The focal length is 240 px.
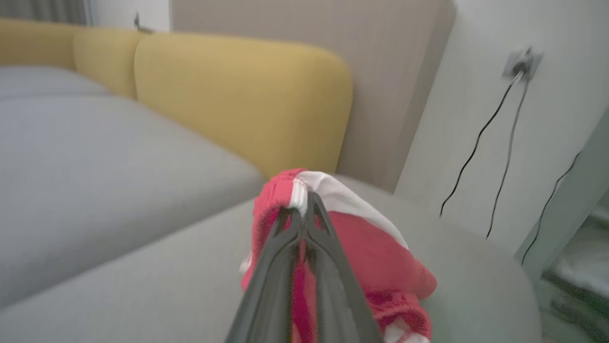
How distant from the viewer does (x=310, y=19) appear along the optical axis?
35.87 inches

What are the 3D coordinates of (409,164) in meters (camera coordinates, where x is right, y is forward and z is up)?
(0.463, 1.065, 0.029)

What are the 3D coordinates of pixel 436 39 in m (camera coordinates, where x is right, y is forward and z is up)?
(0.413, 0.756, 0.414)

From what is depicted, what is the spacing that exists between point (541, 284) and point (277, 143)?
920 millimetres

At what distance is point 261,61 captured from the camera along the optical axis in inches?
28.19

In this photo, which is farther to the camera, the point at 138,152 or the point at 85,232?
the point at 138,152

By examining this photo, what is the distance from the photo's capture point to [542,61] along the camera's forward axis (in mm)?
756

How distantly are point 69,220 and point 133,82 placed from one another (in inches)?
47.26

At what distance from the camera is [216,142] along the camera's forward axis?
891 millimetres

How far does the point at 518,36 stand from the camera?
30.53 inches

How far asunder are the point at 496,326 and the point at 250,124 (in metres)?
0.721

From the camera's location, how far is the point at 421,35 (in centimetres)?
70.9

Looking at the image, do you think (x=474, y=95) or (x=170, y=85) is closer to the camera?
(x=474, y=95)

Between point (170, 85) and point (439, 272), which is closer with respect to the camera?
point (439, 272)

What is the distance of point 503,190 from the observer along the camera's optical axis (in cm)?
88.8

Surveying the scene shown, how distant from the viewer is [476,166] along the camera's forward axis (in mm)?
923

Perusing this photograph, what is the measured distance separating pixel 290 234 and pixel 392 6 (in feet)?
2.894

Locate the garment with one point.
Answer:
[379,258]
